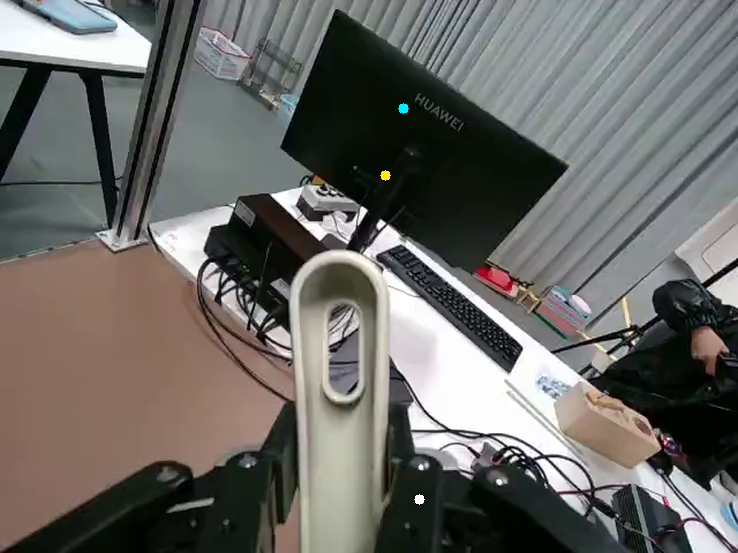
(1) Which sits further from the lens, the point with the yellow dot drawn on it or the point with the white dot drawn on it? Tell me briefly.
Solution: Probably the point with the yellow dot drawn on it.
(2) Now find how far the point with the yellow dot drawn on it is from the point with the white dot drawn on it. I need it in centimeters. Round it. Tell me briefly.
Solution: About 90 centimeters, straight-line.
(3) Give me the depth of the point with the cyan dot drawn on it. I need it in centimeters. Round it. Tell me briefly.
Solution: Roughly 87 centimeters from the viewpoint.
